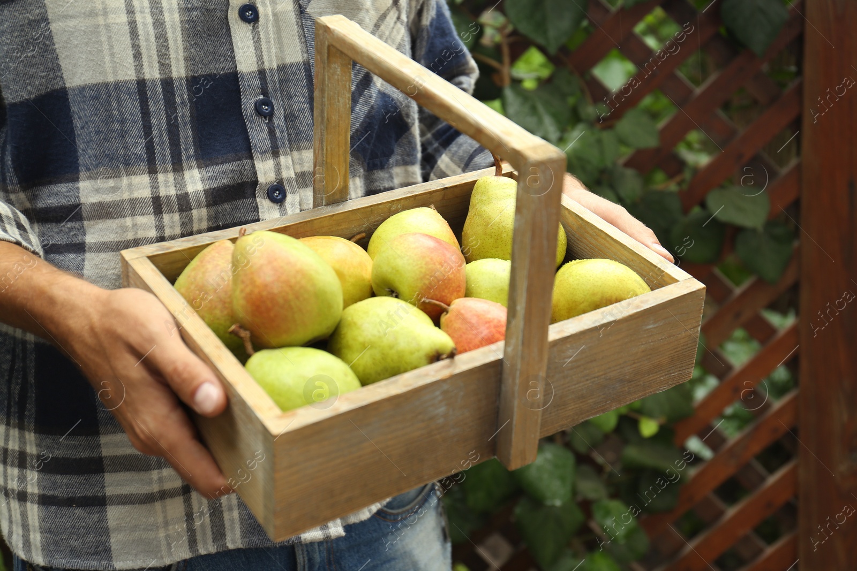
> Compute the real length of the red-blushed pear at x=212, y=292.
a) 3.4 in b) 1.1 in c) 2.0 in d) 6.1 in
a) 3.4 in
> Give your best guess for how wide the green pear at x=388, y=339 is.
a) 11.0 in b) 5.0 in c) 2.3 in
c) 2.3 in
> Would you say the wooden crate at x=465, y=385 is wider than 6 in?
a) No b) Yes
b) Yes
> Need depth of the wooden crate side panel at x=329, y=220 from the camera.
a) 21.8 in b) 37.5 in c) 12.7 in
b) 37.5 in
